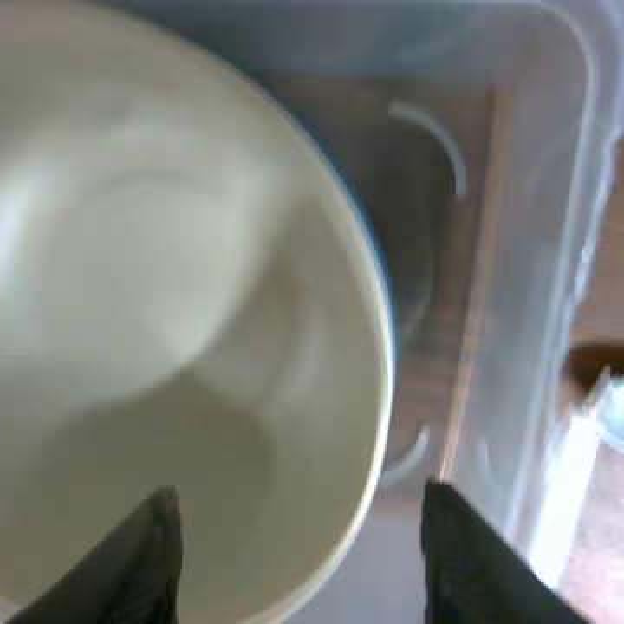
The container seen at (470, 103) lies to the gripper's right.
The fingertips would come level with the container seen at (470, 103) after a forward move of 125mm.
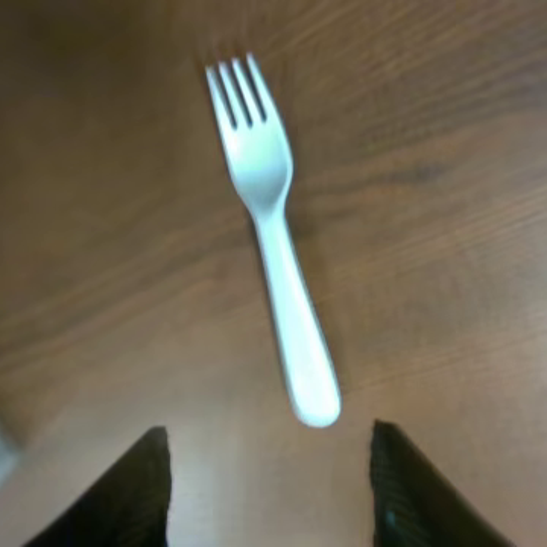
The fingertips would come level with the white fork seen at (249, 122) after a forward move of 133mm.
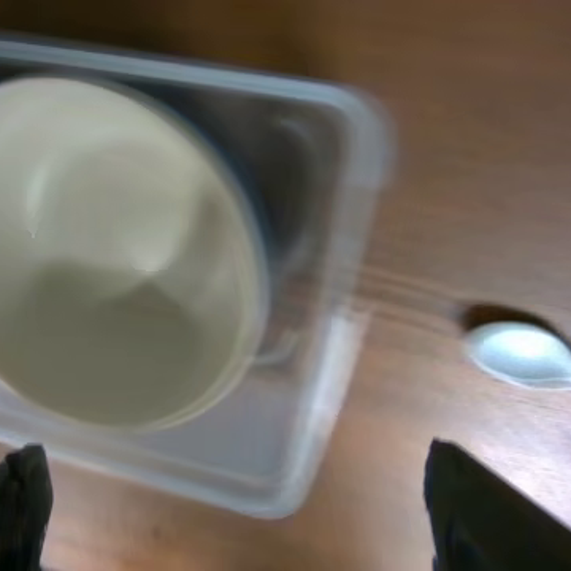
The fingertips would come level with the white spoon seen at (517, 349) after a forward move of 165mm.
